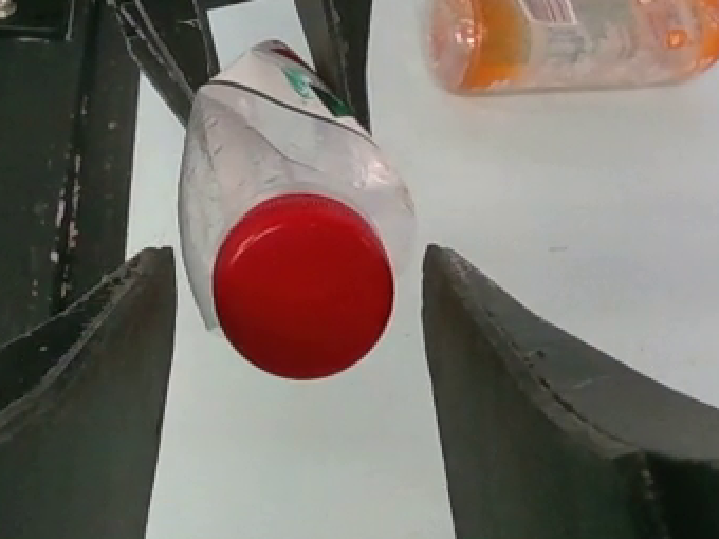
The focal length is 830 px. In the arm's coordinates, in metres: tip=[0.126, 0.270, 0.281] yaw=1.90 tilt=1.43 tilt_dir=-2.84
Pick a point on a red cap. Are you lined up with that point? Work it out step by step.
Red cap: at (301, 269)
Going straight down, the gripper lands at: (296, 263)
Offset right in the picture ~ 0.000 m
Offset up in the picture ~ -0.004 m
Picture right, in the arm's axes = (cos(yaw), sin(yaw)) = (cos(1.90), sin(1.90)) = (-0.323, 0.946)
Picture up, in the arm's axes = (-sin(yaw), cos(yaw)) = (-0.946, -0.323)
Move = offset right * picture right + offset up * picture up = 0.000 * (-0.323, 0.946) + (-0.004) * (-0.946, -0.323) = (0.004, 0.001) m
Target = tip + move = (0.126, 0.270) + (0.004, 0.001) = (0.130, 0.271) m
Length of the move = sqrt(0.004**2 + 0.001**2) = 0.004 m
Lined up (within 0.02 m)? 0.004 < 0.02, so yes
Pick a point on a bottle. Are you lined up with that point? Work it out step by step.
Bottle: at (502, 36)
Going straight down, the gripper lands at: (296, 263)
Offset right in the picture ~ 0.147 m
Offset up in the picture ~ 0.234 m
Picture right, in the arm's axes = (cos(yaw), sin(yaw)) = (cos(1.90), sin(1.90)) = (-0.323, 0.946)
Picture up, in the arm's axes = (-sin(yaw), cos(yaw)) = (-0.946, -0.323)
Move = offset right * picture right + offset up * picture up = 0.147 * (-0.323, 0.946) + 0.234 * (-0.946, -0.323) = (-0.269, 0.063) m
Target = tip + move = (0.126, 0.270) + (-0.269, 0.063) = (-0.143, 0.333) m
Length of the move = sqrt((-0.269)**2 + 0.063**2) = 0.276 m
Lined up (within 0.02 m)? 0.276 >= 0.02, so no
